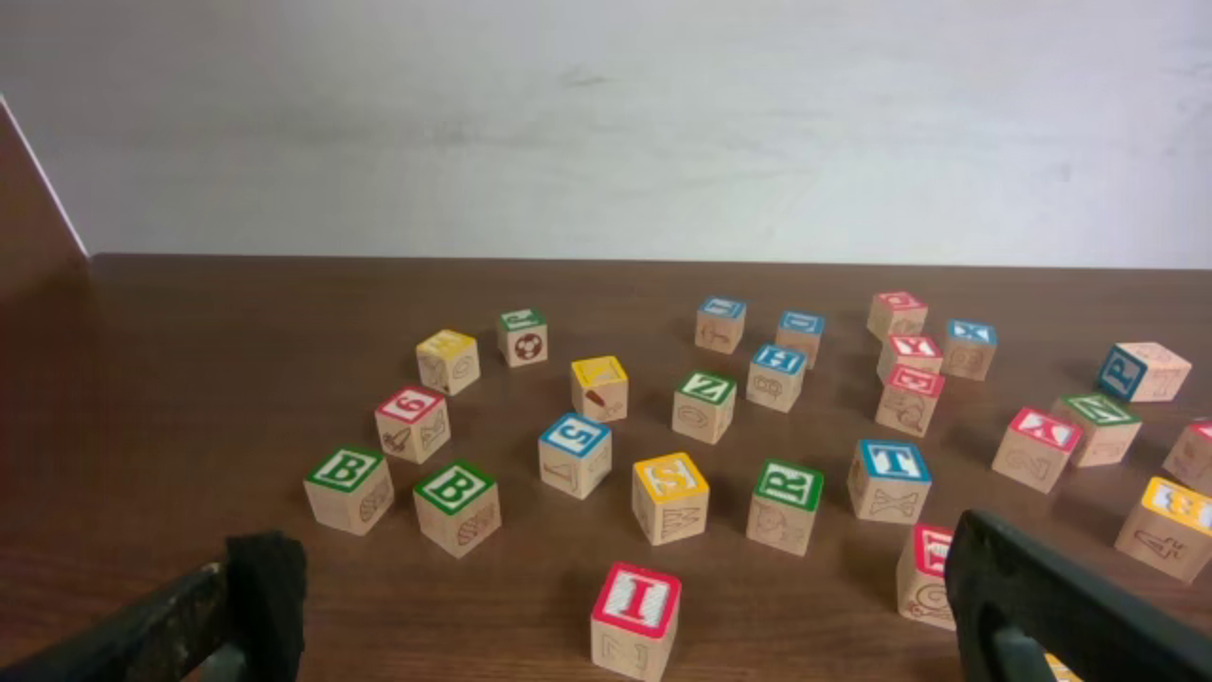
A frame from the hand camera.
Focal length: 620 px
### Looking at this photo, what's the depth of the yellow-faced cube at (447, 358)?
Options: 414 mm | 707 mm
414 mm

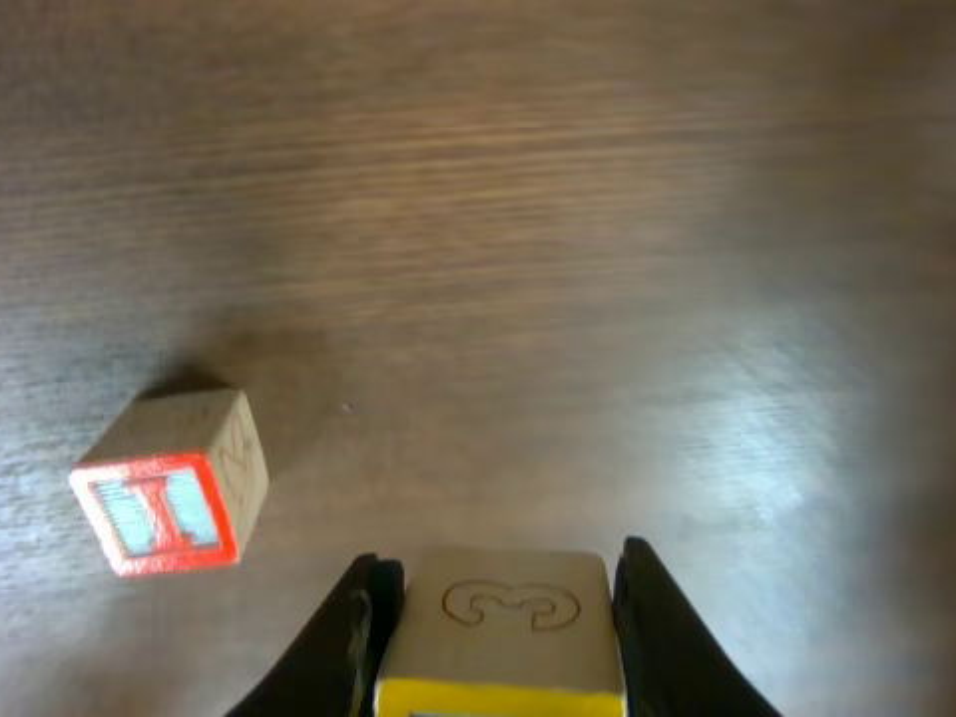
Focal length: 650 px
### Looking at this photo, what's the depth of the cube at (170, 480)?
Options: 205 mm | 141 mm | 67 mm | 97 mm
141 mm

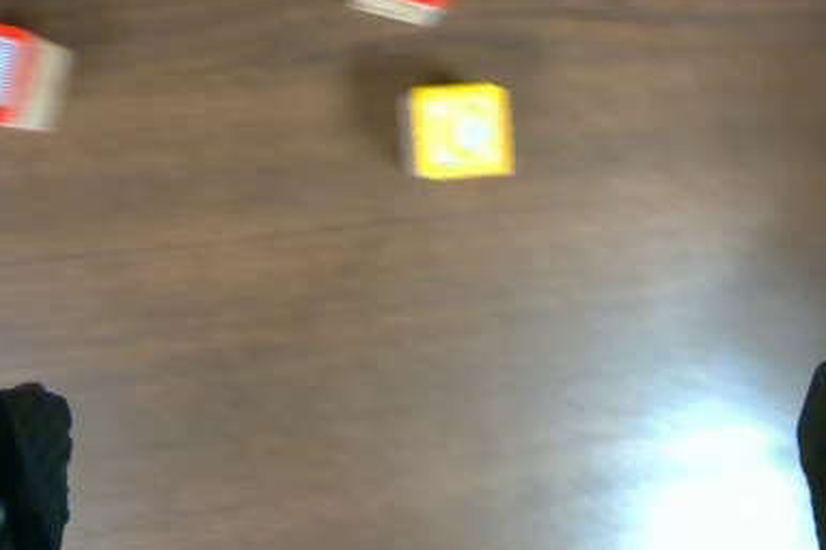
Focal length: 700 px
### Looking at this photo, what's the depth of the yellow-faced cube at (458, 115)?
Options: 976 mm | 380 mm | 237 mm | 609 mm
237 mm

